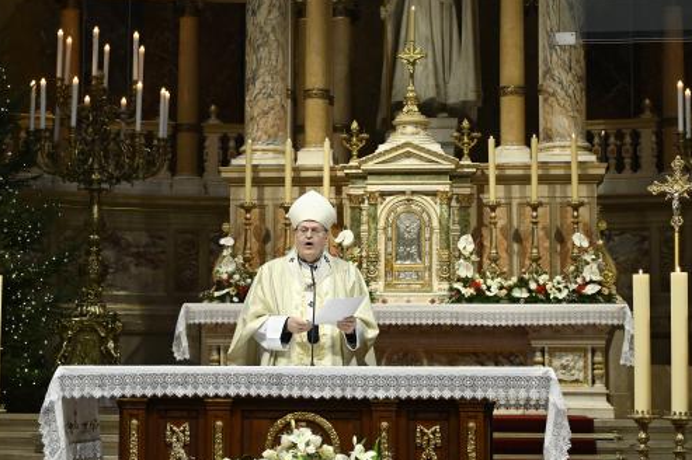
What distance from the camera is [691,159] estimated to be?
1393 centimetres

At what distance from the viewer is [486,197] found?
1423 cm

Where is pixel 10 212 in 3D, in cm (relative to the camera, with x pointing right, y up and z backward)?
(-327, 17, -1534)

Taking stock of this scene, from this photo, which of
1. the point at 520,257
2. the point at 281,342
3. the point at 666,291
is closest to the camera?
the point at 281,342

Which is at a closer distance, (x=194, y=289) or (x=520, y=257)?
(x=520, y=257)

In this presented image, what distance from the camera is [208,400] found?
289 inches

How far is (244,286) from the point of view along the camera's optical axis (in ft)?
44.3

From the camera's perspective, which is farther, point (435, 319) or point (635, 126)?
point (635, 126)

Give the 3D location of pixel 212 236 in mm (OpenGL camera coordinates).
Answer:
(-1542, -73, -18297)

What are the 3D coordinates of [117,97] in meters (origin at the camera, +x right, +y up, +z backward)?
(-2.71, 1.57, -18.67)

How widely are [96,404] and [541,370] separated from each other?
95.2 inches

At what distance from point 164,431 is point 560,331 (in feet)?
19.9

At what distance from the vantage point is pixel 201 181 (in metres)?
18.4

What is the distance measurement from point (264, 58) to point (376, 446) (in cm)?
815

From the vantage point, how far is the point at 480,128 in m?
17.2

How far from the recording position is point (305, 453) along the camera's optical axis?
673cm

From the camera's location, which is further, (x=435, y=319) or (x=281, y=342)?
(x=435, y=319)

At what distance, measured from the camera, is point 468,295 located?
42.8ft

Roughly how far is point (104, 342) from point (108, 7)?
6.12m

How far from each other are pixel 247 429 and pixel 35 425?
298 inches

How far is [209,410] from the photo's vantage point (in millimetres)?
7350

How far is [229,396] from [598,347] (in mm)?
6307

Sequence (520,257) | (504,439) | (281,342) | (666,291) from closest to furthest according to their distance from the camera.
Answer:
(281,342)
(504,439)
(520,257)
(666,291)
